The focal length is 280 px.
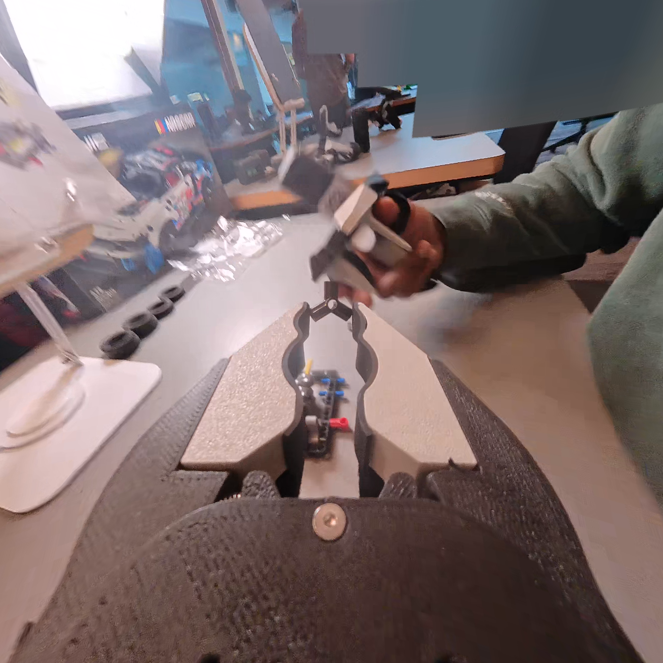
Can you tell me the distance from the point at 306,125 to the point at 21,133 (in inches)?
49.96

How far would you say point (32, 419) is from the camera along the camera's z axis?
0.308 metres

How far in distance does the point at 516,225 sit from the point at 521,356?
15.2cm

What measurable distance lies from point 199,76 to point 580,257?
2.115m

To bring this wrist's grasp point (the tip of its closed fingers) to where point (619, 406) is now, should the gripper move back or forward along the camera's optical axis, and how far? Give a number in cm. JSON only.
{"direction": "forward", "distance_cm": 5.5}

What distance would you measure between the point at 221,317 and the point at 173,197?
1.081 feet

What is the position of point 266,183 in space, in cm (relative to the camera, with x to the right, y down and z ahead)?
(-18.0, -41.0, 77.3)

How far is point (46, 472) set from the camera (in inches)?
10.31

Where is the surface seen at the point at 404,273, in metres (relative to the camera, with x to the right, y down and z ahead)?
(0.069, -0.055, 0.262)

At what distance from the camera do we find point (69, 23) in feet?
1.422

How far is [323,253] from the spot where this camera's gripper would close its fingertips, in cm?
5.6

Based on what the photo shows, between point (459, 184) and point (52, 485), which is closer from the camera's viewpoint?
point (52, 485)

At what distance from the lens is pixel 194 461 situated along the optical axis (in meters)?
0.064

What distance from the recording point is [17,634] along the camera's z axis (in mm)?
177

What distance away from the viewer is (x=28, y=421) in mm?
305

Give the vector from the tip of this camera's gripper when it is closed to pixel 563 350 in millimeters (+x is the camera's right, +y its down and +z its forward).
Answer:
(220, 32, 111)

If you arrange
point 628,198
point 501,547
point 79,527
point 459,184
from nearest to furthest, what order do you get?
point 501,547
point 79,527
point 628,198
point 459,184

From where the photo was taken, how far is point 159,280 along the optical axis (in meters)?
0.565

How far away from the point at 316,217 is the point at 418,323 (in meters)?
0.462

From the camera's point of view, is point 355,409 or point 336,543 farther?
point 355,409

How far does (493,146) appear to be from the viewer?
2.028 ft

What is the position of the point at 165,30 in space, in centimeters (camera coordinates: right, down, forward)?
(-27.4, -49.6, 45.8)

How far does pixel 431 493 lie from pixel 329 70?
1.067 meters

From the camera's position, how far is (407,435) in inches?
2.76

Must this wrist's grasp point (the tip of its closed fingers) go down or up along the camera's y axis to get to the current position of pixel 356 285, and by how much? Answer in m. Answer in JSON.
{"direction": "up", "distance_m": 0.024}

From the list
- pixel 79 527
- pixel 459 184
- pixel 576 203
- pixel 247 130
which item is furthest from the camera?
pixel 247 130

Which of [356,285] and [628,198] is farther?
[628,198]
